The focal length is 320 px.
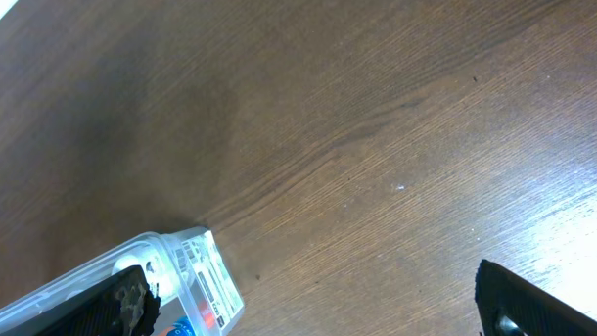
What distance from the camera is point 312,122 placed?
337 mm

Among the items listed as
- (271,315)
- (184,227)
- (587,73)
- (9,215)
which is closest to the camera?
(587,73)

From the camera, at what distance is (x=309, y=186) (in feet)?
1.114

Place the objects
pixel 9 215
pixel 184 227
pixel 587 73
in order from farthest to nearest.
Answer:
pixel 9 215, pixel 184 227, pixel 587 73

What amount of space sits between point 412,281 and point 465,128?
0.159m

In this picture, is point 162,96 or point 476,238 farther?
point 162,96

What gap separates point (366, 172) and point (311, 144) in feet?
0.211

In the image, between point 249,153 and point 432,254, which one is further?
point 249,153

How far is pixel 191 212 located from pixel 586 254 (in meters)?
0.396

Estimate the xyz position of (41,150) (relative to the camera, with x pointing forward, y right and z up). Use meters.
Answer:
(0.427, -0.348, 0.024)

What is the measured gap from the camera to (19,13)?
0.430 metres

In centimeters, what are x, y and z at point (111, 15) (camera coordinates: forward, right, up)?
(39.6, -23.5, 19.2)

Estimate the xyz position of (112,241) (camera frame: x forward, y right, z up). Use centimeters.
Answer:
(40.2, -23.7, -9.3)

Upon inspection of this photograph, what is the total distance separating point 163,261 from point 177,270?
0.014 m

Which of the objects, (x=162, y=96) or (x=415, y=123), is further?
(x=162, y=96)

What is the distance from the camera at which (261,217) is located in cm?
35.3

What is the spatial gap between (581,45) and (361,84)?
194mm

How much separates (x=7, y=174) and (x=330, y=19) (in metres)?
0.484

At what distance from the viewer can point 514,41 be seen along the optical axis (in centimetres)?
29.1

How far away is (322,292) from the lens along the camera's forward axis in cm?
33.9

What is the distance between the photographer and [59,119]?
1.373 feet

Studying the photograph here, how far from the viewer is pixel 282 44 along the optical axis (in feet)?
1.128

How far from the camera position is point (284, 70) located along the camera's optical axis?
1.128ft
